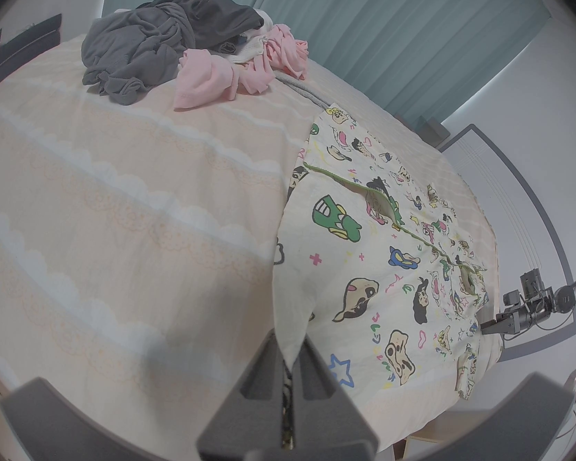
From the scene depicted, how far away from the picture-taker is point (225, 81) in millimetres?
164

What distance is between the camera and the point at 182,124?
141mm

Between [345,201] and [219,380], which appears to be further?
[345,201]

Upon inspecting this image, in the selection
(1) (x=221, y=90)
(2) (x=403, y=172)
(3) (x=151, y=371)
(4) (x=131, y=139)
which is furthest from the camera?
(2) (x=403, y=172)

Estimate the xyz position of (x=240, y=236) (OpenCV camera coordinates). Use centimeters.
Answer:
(-3.2, 0.4, 11.8)

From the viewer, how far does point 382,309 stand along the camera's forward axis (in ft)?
0.427

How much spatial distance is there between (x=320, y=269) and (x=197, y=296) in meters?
0.077

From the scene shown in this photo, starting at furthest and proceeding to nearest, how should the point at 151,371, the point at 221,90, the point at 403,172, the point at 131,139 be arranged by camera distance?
the point at 403,172, the point at 221,90, the point at 131,139, the point at 151,371

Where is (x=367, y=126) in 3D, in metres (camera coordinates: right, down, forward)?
(0.229, -0.301, 0.447)

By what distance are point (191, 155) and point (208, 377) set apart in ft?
0.506

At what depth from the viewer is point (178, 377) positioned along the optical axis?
65mm

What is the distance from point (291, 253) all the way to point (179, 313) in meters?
0.074

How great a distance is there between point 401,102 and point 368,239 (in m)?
1.754

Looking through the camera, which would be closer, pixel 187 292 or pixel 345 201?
pixel 187 292

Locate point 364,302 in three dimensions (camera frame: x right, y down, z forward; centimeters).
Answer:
(5.8, 5.4, 12.3)

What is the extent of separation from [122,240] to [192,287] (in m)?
0.051

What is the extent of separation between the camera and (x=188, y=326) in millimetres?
79

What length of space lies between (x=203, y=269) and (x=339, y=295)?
0.292ft

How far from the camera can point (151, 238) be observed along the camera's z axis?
3.52 inches

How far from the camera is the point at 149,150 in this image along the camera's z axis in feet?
0.370

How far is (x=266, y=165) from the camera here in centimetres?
16.2

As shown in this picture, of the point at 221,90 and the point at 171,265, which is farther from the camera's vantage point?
the point at 221,90

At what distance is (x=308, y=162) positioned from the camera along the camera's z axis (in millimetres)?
185
